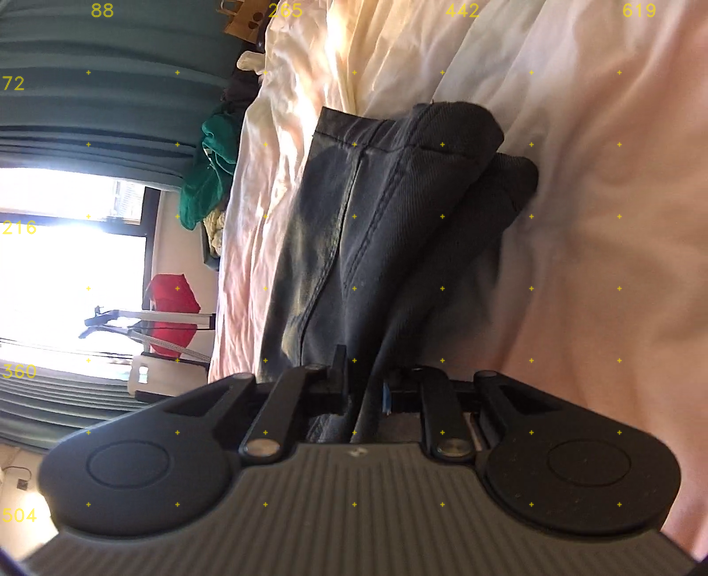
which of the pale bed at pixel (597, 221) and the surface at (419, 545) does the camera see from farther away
pale bed at pixel (597, 221)

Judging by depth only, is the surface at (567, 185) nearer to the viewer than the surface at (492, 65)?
Yes.

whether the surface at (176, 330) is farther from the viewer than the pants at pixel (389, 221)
Yes.

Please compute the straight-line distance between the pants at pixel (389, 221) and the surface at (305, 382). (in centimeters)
6.4

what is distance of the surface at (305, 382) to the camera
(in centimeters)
8.9

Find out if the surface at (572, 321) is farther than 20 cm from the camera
No.

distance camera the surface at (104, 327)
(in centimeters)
102.7

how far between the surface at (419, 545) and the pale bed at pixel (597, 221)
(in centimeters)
13.6

